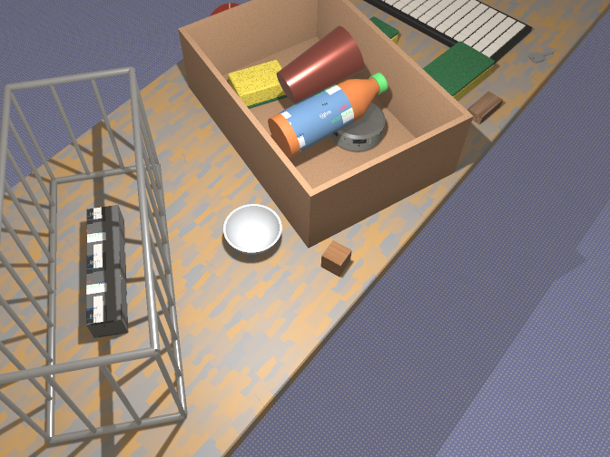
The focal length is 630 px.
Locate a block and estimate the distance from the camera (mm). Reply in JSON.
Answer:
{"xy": [336, 258], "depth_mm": 840}

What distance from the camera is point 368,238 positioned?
0.90 m

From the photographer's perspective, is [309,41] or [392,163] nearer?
[392,163]

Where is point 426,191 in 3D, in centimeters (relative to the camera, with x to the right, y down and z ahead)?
(17.8, -5.4, 94.3)

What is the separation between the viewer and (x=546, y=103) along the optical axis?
7.764ft

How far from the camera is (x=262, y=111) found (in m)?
1.03

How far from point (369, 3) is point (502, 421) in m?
1.14

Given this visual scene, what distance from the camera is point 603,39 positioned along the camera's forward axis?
257.2 cm

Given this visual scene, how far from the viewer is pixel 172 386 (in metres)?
0.66

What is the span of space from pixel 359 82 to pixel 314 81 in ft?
0.26

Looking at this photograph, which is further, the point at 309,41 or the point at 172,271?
the point at 309,41

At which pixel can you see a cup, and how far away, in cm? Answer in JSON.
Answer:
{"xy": [321, 65], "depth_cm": 88.3}

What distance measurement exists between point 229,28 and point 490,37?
0.46 meters

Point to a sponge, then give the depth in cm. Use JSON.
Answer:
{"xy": [258, 84], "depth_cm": 101.0}

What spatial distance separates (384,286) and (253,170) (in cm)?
105.8

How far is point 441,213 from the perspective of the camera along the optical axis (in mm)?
2079

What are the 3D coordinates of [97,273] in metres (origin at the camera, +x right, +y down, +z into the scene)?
(-0.270, 0.059, 0.808)

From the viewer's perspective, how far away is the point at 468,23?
1.14m

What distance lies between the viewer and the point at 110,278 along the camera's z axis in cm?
80.4
